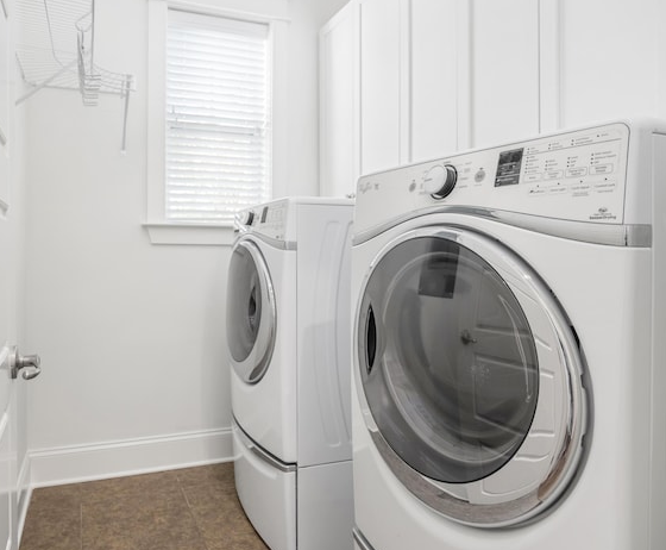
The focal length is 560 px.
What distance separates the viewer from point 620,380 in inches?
29.7

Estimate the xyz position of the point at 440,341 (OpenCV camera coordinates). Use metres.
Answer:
(0.20, 0.12, 1.05)

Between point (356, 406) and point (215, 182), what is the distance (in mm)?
1767

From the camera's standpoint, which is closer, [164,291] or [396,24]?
[396,24]

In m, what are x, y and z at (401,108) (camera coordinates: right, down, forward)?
(0.27, -0.65, 2.17)

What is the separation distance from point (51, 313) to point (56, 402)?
0.40 meters

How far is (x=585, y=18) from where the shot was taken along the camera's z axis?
54.9 inches

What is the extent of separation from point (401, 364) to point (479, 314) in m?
0.25

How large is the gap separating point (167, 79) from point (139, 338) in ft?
4.05

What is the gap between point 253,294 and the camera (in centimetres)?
191

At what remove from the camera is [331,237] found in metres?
1.78

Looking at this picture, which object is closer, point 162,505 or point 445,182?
point 445,182

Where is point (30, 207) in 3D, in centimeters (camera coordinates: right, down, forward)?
(-131, -29, 239)

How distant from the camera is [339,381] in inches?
70.7

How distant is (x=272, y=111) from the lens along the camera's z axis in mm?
2843

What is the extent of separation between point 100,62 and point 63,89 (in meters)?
0.21

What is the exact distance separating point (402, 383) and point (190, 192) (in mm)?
1870

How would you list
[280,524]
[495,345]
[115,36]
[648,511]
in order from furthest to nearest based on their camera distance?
[115,36], [280,524], [495,345], [648,511]

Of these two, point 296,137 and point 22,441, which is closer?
point 22,441

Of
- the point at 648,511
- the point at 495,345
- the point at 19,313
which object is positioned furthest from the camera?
the point at 19,313

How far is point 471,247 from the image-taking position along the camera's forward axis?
3.10ft

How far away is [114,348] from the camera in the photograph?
2544 millimetres

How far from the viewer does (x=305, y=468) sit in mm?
1714
